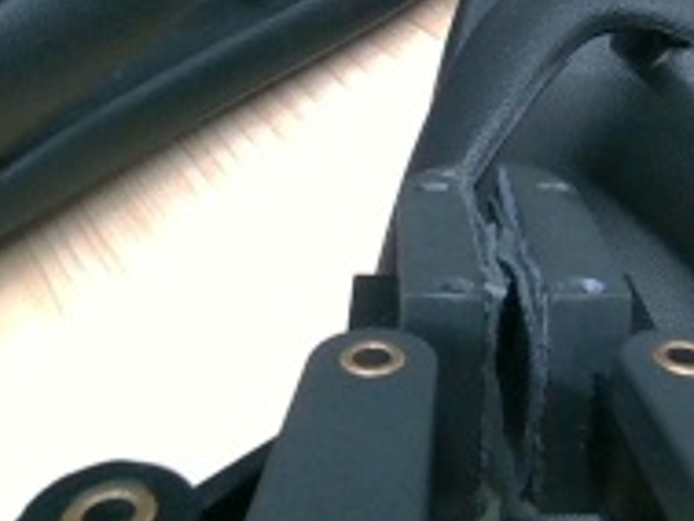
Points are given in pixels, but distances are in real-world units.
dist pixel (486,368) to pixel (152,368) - 4.7 inches
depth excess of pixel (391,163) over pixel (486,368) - 4.2 inches
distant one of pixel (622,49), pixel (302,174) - Pixel (302,174)
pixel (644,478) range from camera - 2.6 inches
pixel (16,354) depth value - 7.7 inches
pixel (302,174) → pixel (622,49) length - 3.2 inches
